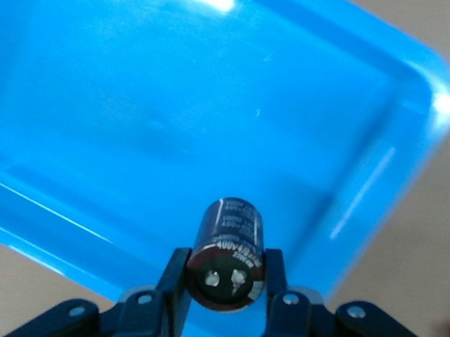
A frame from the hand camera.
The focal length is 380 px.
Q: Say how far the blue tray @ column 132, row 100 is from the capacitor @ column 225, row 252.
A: About 169 mm
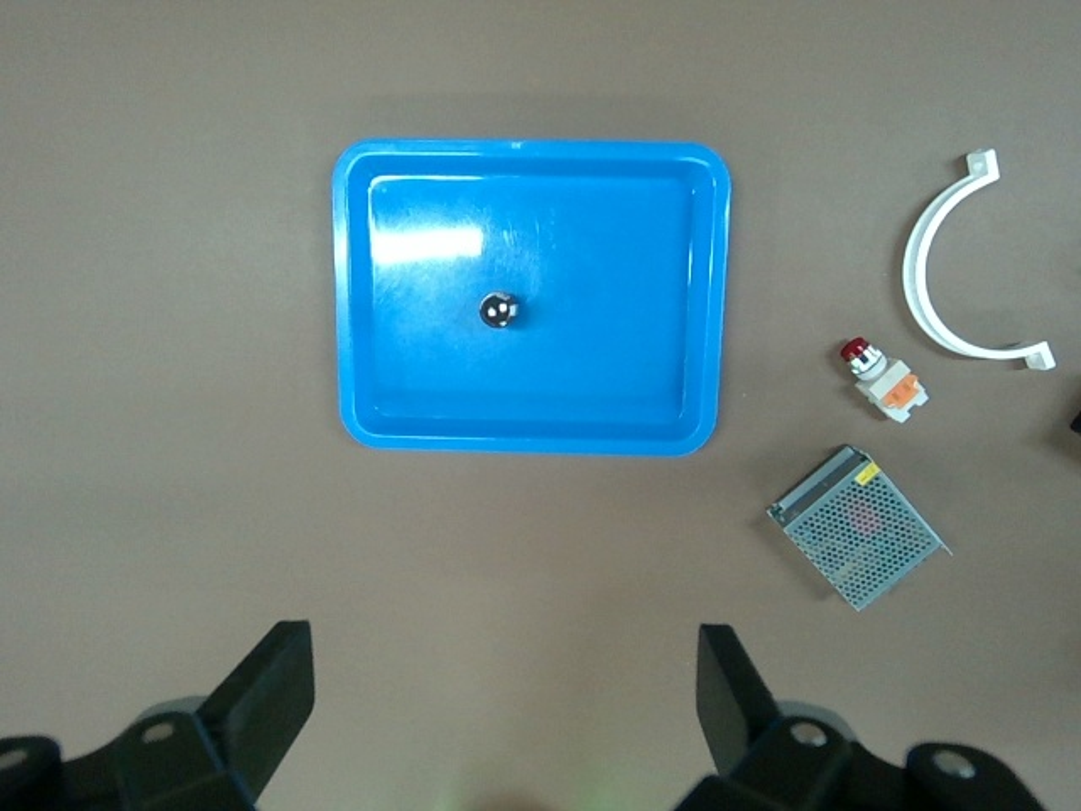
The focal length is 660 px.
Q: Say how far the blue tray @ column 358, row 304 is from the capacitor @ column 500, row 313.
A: About 134 mm
